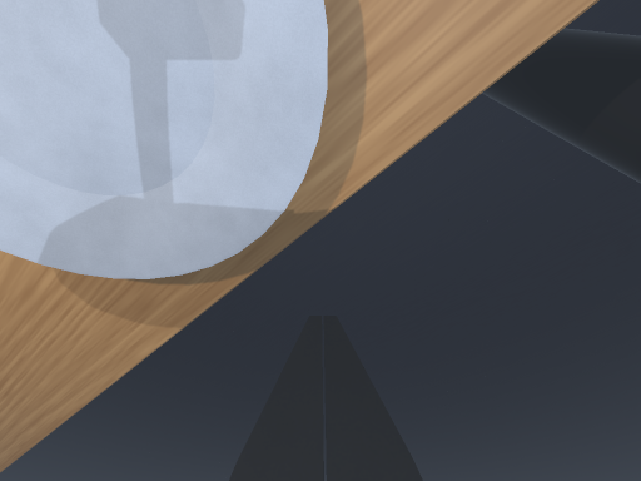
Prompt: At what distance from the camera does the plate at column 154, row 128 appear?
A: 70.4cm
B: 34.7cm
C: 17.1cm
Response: C

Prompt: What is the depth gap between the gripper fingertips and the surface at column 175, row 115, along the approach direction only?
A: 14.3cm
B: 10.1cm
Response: B

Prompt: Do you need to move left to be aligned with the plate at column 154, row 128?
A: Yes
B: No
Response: A

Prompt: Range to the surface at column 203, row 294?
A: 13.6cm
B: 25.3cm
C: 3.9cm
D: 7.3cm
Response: B

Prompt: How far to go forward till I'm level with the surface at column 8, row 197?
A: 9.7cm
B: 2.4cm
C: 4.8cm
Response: A

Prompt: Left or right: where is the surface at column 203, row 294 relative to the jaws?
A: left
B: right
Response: A

